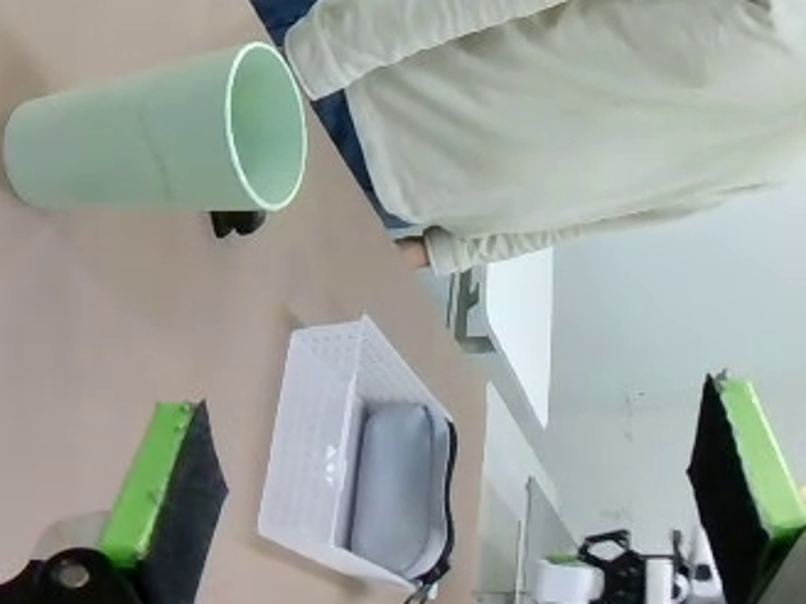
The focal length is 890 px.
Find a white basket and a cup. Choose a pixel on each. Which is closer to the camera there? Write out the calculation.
White basket: pixel (342, 367), depth ≈ 76.7 cm
Cup: pixel (195, 133), depth ≈ 42.2 cm
Compare the depths: 42.2 < 76.7
Answer: cup
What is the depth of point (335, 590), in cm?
82.7
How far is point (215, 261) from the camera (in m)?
0.696
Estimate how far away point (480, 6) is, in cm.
89.2
